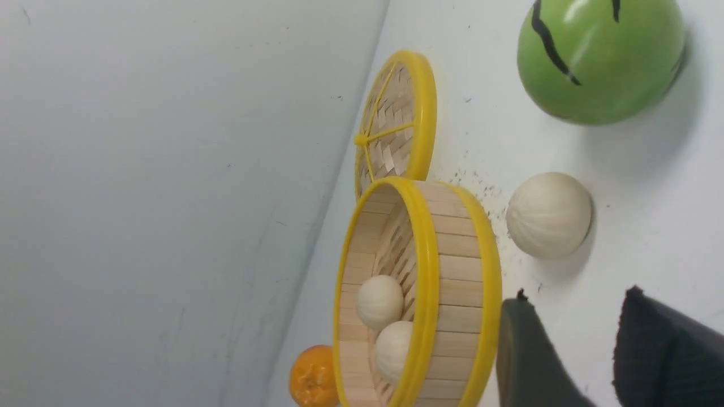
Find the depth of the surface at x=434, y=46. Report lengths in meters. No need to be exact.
0.55 meters
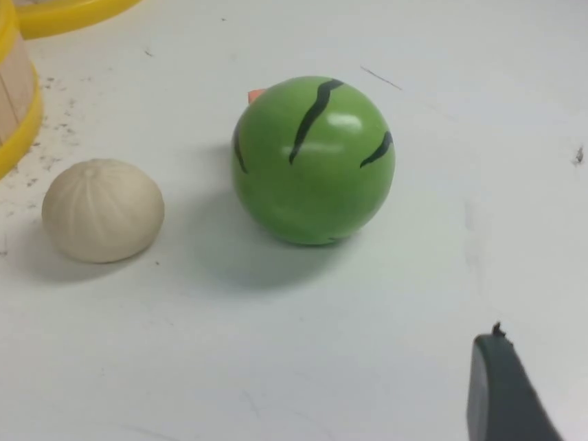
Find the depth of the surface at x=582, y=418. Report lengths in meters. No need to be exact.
0.23 meters
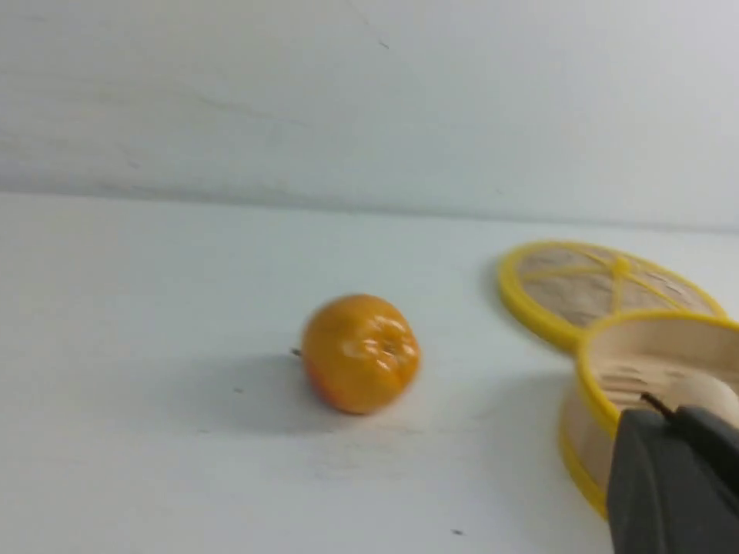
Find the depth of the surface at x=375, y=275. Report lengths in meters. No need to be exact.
0.67 meters
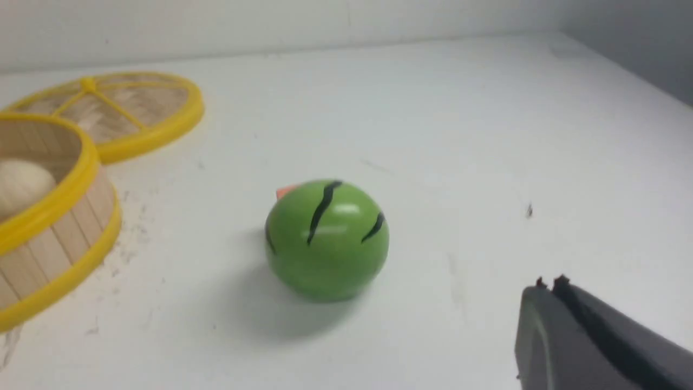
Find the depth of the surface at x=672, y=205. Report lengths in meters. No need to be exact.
0.37 meters
